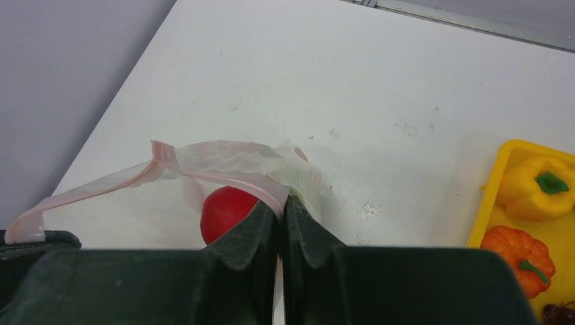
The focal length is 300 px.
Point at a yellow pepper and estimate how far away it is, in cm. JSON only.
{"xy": [536, 194], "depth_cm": 32.9}
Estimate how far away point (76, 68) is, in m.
0.575
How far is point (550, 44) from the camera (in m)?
0.457
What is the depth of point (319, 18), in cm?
57.4
